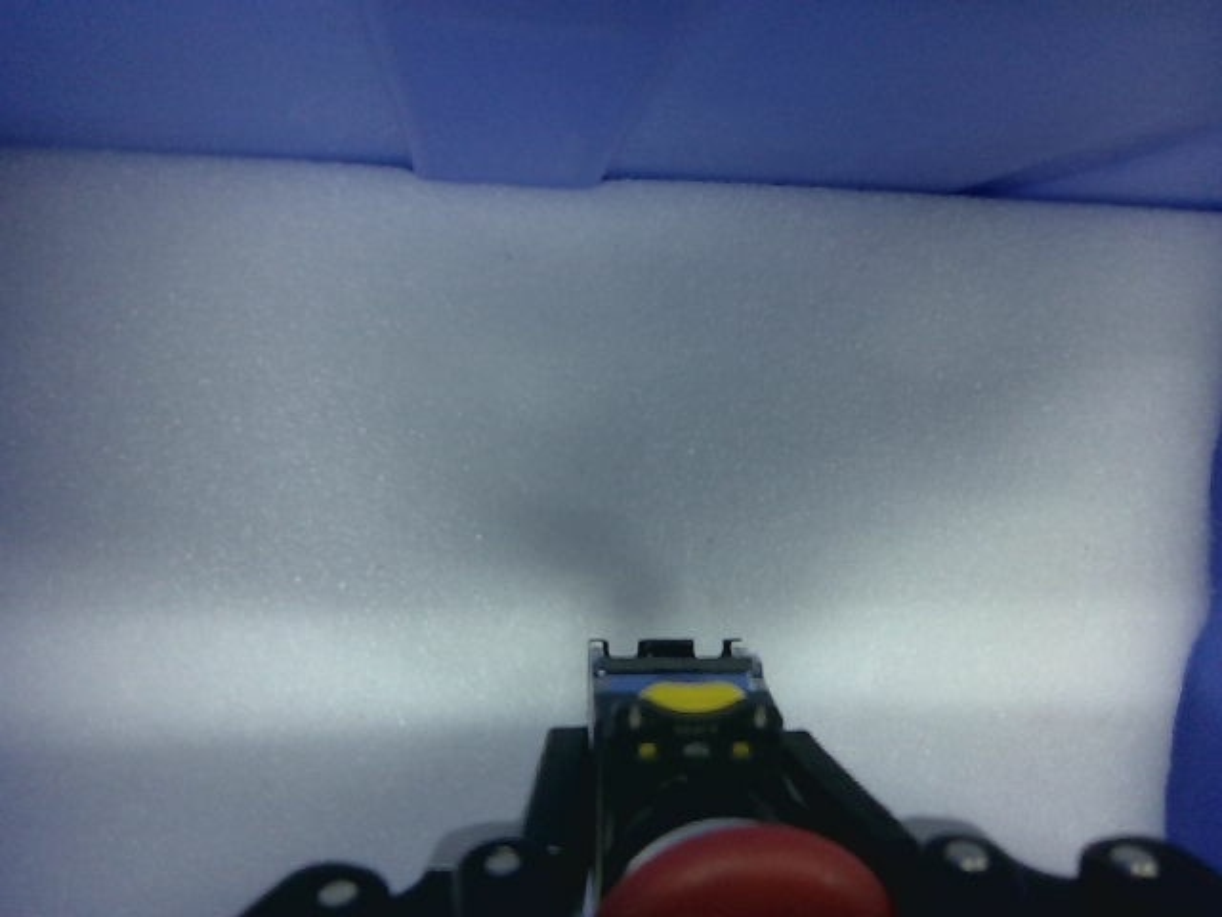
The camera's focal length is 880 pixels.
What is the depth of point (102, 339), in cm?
16.1
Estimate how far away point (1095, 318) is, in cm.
18.7
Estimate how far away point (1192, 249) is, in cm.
18.7
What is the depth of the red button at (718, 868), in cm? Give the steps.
Physical span ≈ 2.9 cm
Endpoints: (631, 868), (867, 868)
Span in the image = 867 - 631 = 236 px
Depth = focal length × physical span / span in the image = 880 × 2.9 / 236 = 10.8 cm
